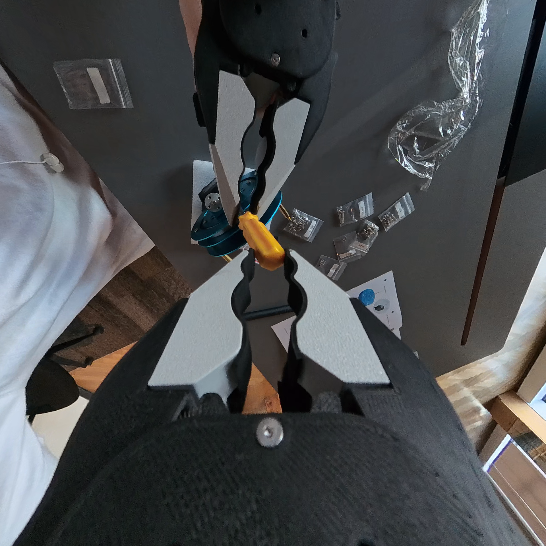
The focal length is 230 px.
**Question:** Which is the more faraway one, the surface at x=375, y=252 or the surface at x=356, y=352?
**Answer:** The surface at x=375, y=252

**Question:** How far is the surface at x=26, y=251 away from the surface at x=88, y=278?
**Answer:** 0.092 meters

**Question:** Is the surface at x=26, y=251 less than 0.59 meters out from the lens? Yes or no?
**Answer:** Yes

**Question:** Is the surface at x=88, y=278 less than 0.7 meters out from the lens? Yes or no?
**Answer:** Yes

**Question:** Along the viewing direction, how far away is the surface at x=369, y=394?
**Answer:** 0.061 meters

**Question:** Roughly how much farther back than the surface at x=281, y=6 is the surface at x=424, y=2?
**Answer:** 0.129 meters

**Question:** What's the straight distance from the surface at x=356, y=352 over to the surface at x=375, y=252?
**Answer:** 0.423 meters

